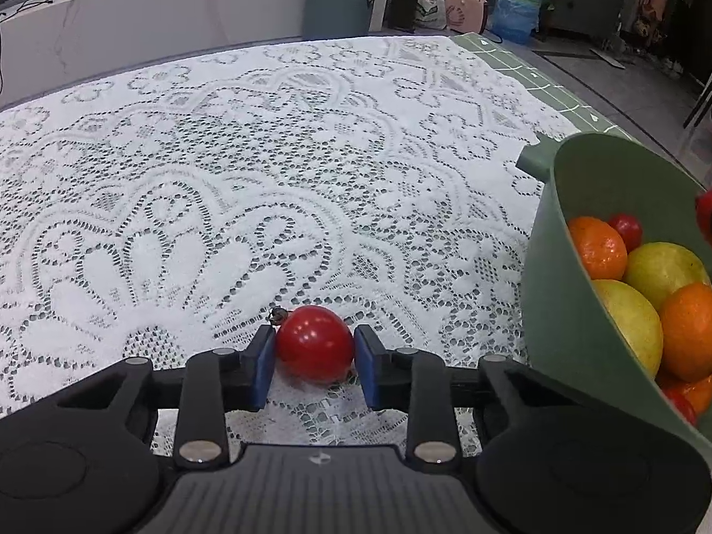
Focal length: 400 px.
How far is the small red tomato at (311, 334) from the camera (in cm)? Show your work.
Actual size ≈ 3.1 cm
Edge pixels: (311, 305), (311, 382)
Size in the image = 382 - 305 = 77 px
Depth = focal length * actual size / size in the image = 400 * 3.1 / 77 = 16.1 cm
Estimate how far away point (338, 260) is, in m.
0.208
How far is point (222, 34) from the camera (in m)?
1.305
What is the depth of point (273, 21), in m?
1.359
